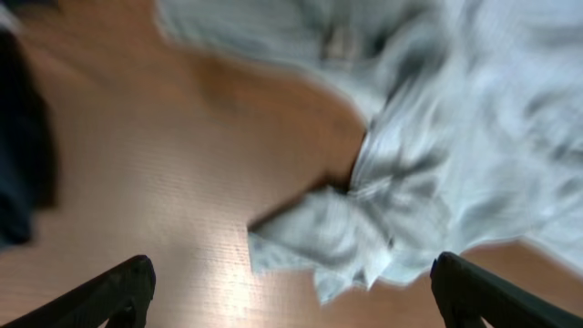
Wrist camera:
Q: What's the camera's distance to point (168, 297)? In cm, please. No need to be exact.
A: 23 cm
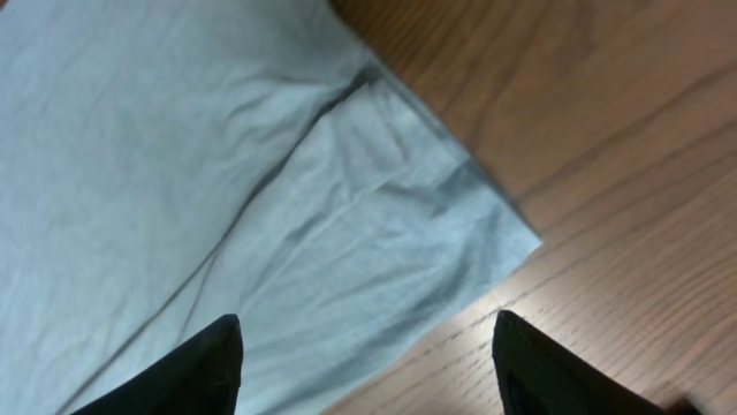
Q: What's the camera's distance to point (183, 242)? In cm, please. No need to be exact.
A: 23 cm
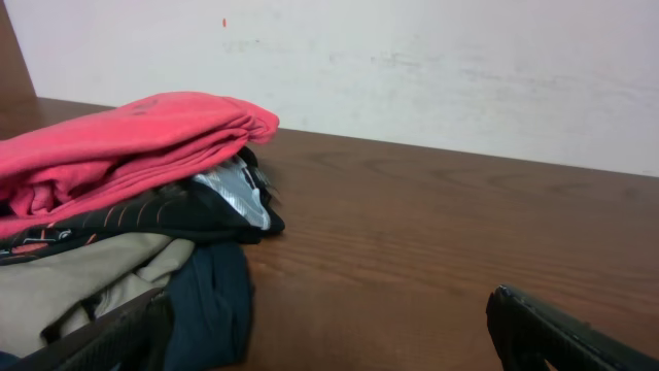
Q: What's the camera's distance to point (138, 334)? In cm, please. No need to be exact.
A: 8 cm
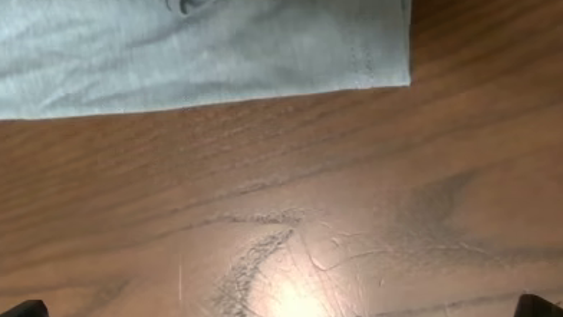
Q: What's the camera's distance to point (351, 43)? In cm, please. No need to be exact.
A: 18 cm
